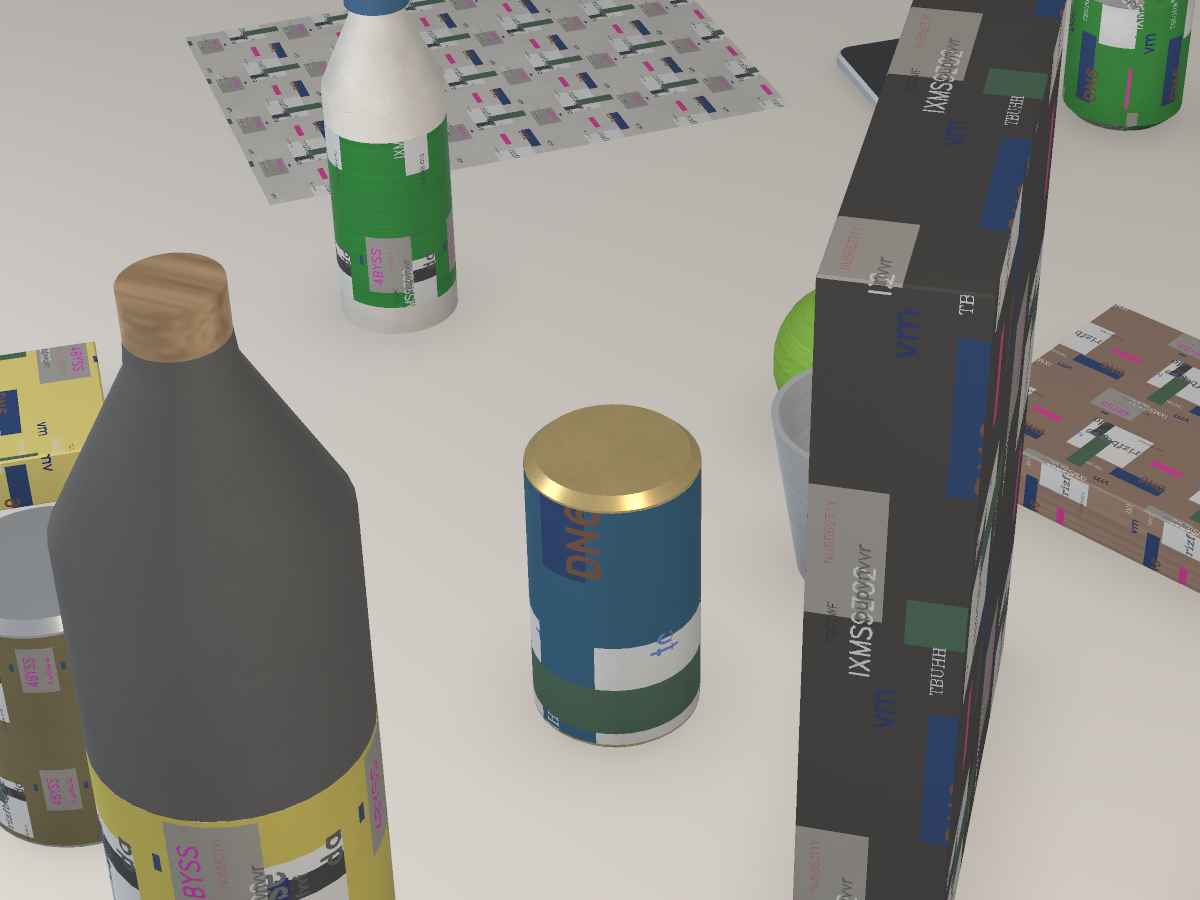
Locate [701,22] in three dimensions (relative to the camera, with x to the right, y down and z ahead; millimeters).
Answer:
(60, -253, 1482)

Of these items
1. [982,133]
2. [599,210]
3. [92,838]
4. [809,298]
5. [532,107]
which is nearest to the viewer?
[982,133]

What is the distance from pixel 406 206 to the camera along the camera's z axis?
1.175m

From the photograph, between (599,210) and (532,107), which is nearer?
(599,210)

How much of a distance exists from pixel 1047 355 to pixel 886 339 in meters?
0.445

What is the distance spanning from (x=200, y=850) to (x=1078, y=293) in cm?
64.3

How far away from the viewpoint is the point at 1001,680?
1.001m

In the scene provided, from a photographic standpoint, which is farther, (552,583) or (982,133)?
(552,583)

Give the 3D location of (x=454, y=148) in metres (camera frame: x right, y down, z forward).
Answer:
(-0.079, -0.164, 1.363)

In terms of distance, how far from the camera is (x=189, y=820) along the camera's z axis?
72.4 cm

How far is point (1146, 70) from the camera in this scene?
52.68 inches

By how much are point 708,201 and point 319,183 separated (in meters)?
0.208

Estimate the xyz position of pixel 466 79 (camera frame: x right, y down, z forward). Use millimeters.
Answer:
(-76, -211, 1429)

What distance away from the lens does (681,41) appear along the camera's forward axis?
1462 mm

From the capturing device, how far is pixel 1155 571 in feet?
3.461

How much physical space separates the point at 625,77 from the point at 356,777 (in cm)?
75.4

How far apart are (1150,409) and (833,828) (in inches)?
13.86

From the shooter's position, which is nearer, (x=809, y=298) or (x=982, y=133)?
(x=982, y=133)

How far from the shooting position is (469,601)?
3.437ft

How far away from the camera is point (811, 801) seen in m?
0.821

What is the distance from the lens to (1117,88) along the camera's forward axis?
134.6 centimetres

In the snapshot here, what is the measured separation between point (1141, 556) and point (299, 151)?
21.25 inches

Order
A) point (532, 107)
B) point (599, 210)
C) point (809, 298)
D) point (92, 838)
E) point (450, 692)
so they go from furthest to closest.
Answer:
1. point (532, 107)
2. point (599, 210)
3. point (809, 298)
4. point (450, 692)
5. point (92, 838)
